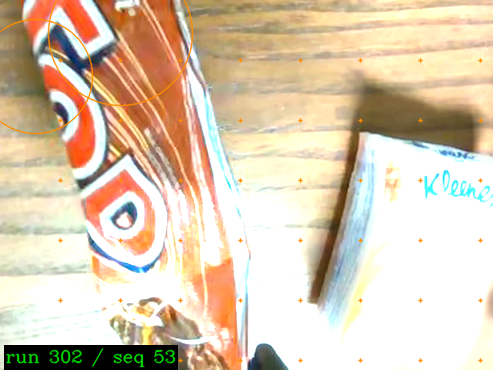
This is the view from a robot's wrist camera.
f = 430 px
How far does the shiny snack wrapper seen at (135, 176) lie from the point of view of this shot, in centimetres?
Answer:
11.3 cm
